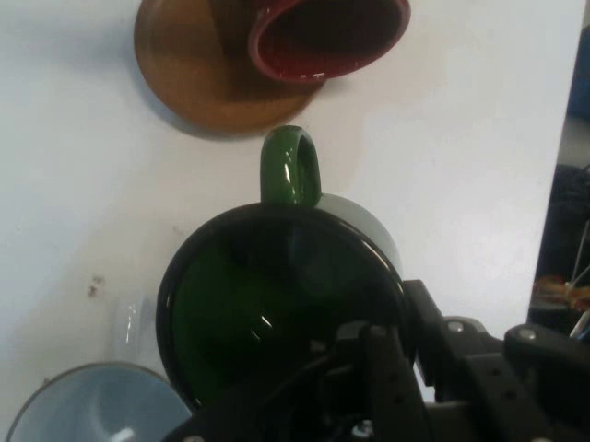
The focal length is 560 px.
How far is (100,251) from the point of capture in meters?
0.41

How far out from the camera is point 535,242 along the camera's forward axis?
40.1 cm

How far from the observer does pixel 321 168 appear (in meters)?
0.41

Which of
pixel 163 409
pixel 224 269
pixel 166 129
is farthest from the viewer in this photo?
pixel 166 129

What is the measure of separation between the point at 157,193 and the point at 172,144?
0.04 m

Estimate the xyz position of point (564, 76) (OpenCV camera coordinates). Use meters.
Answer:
(0.199, -0.106, 0.417)

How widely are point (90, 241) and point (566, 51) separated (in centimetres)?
37.8

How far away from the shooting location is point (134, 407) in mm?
385

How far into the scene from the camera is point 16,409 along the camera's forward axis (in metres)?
0.39

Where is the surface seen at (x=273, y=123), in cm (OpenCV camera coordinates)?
(-1.7, -7.0, 40.3)

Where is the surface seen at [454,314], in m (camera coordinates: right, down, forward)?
(0.114, 0.068, 0.402)

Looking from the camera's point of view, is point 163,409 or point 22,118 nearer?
point 163,409

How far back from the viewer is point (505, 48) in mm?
422

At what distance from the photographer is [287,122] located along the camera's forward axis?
40.9 cm

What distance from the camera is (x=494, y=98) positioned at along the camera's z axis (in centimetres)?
41.6

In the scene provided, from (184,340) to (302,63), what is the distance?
0.23m

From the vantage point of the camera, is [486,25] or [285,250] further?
[486,25]

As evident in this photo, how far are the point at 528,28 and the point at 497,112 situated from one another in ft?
0.23

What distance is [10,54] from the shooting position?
16.83 inches

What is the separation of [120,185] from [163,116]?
0.06 m

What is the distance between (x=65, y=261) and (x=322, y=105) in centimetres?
21.9

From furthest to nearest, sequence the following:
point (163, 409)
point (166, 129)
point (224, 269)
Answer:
point (166, 129) → point (163, 409) → point (224, 269)
